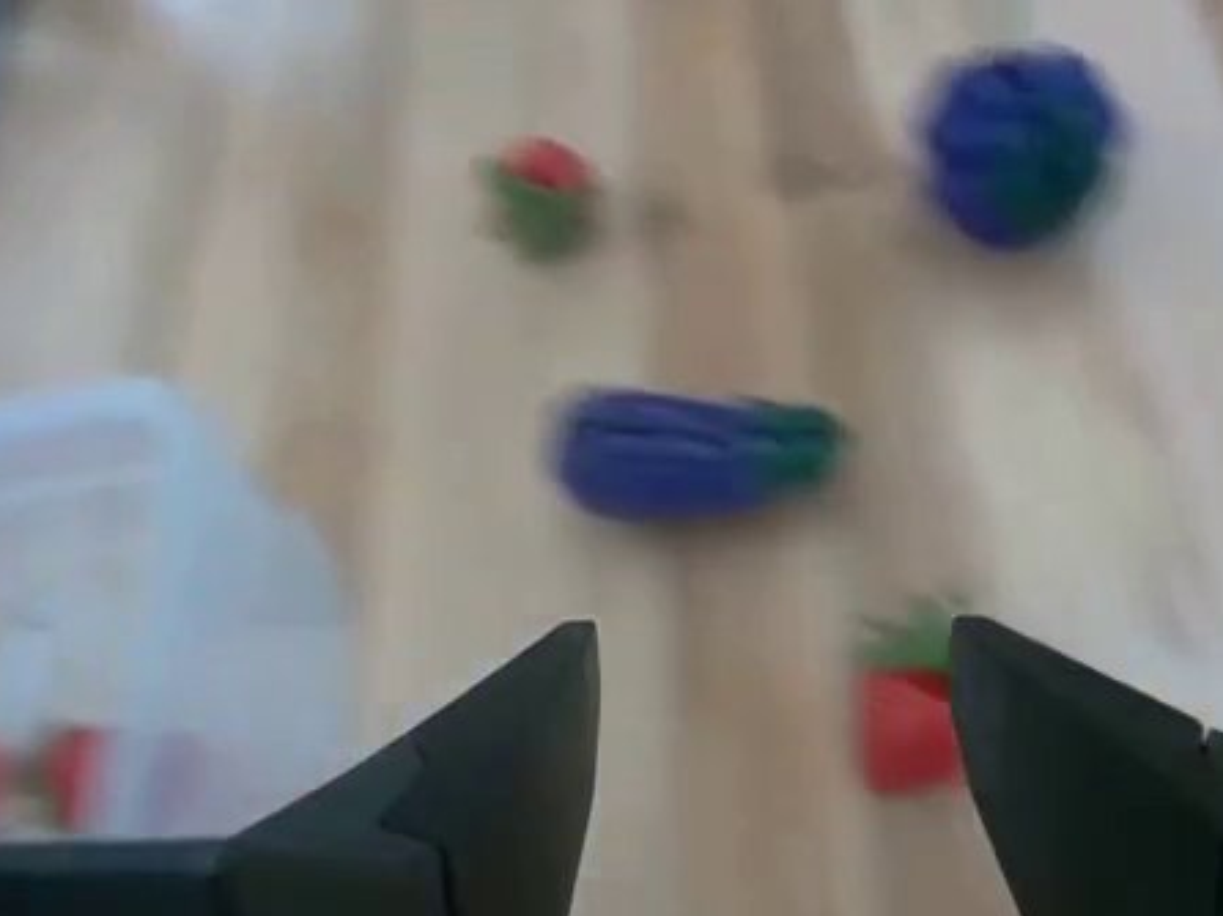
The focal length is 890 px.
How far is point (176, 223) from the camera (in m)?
0.35
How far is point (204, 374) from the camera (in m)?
0.31
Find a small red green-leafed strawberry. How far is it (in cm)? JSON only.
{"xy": [538, 174], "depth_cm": 26.5}
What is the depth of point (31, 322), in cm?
34.5
